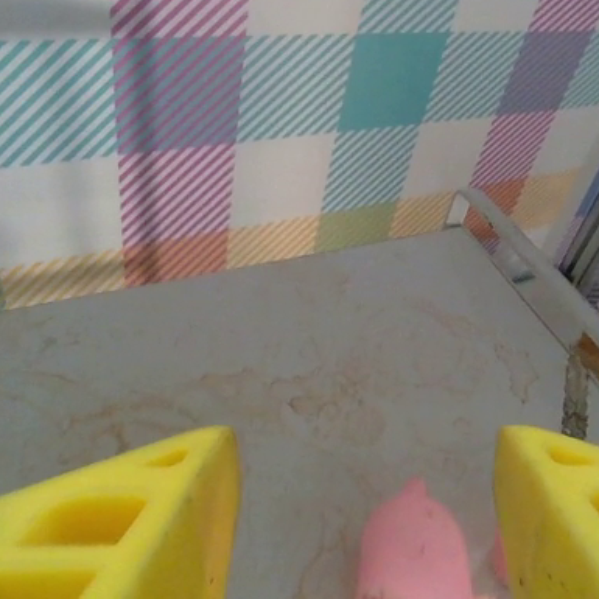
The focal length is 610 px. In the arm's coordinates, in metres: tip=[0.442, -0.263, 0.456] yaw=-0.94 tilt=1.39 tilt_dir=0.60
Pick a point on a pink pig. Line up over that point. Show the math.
Pink pig: at (413, 551)
Spot straight below the gripper: below the picture
Error right in the picture ~ 0.029 m
Error up in the picture ~ 0.022 m
Picture right, in the arm's axes = (cos(yaw), sin(yaw)) = (cos(-0.94), sin(-0.94)) = (0.590, -0.808)
Picture up, in the arm's axes = (-sin(yaw), cos(yaw)) = (0.808, 0.590)
Move = error right * picture right + error up * picture up = 0.029 * (0.590, -0.808) + 0.022 * (0.808, 0.590) = (0.035, -0.010) m
New position = tip + move = (0.442, -0.263) + (0.035, -0.010) = (0.477, -0.273) m
Distance to move = sqrt(0.035**2 + (-0.010)**2) = 0.036 m
Lined up before moving (within 0.02 m)? 0.036 >= 0.02, so no
